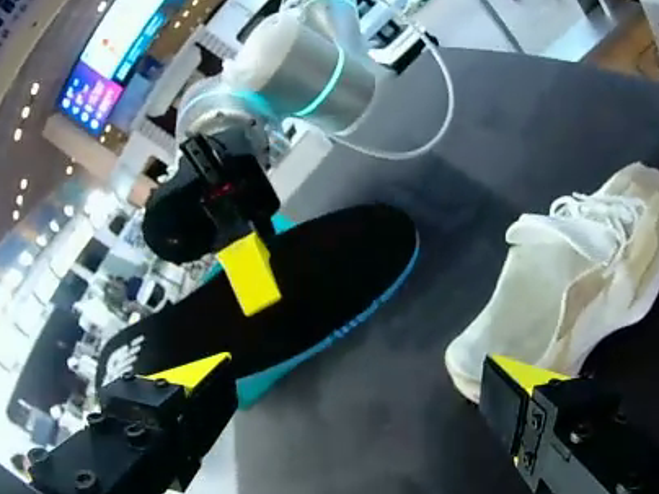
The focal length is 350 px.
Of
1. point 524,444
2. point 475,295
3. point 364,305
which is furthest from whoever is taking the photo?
point 475,295

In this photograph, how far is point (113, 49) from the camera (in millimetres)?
4896

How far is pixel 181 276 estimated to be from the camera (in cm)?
557.7

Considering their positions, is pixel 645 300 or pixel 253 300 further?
pixel 645 300

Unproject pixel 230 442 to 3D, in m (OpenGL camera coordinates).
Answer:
(-0.221, -0.424, -0.643)

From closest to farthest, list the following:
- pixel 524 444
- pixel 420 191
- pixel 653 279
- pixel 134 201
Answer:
pixel 524 444 < pixel 653 279 < pixel 420 191 < pixel 134 201

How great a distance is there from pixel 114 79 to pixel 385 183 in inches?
276.61

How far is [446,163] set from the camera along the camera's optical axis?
1.905 feet

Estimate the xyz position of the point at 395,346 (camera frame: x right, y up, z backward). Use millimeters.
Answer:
(90, -139, -459)

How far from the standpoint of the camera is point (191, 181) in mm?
234

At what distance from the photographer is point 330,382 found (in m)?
0.520

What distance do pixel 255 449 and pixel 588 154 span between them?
0.732m

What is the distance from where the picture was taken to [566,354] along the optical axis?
0.213m

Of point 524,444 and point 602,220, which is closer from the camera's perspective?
point 524,444

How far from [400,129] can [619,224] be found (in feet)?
2.110

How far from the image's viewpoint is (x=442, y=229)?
50.6 centimetres

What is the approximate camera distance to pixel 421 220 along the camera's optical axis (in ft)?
1.825

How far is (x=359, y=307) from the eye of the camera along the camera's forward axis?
6.08 inches

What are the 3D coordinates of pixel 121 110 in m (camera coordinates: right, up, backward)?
(-4.268, 2.667, -5.660)

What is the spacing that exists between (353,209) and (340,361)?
0.390m

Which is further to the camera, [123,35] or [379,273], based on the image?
[123,35]

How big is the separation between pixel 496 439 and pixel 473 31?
3038 mm

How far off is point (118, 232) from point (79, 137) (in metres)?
2.193
